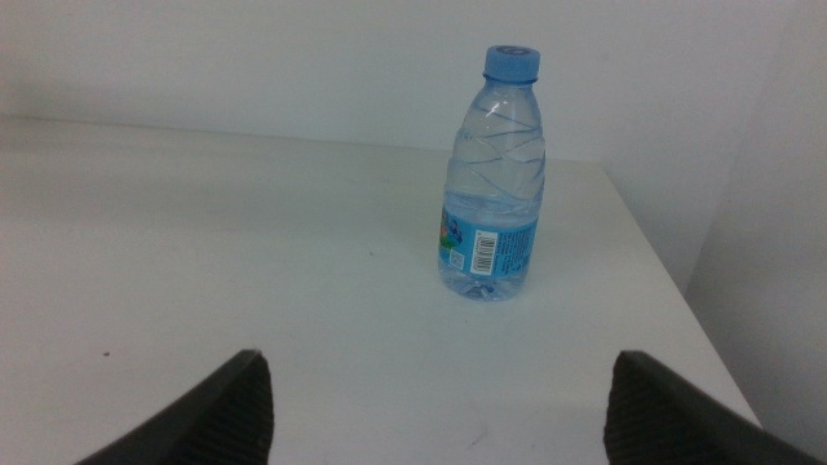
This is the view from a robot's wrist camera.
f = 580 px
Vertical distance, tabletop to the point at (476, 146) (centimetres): 11
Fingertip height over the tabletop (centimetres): 16
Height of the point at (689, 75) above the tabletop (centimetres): 10
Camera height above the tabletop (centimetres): 25
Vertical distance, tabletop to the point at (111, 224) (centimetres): 0
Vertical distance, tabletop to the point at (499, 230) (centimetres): 6
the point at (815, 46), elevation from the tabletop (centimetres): 16
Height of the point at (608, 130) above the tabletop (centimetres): 4
